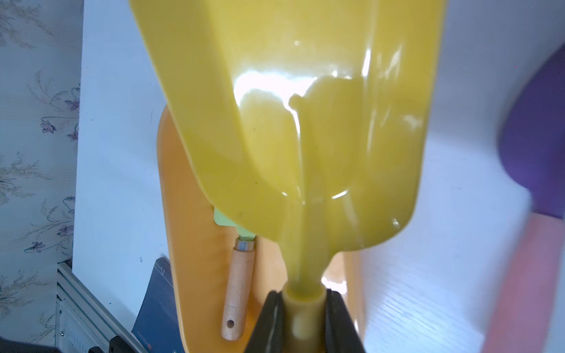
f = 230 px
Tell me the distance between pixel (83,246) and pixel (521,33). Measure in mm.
627 millimetres.
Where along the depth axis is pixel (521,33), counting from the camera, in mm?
131 millimetres.
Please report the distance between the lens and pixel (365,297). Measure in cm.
19.5 centimetres.
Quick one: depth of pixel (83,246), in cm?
44.4 centimetres.
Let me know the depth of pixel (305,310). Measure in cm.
7.4 centimetres.
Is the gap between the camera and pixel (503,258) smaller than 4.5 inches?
Nope.
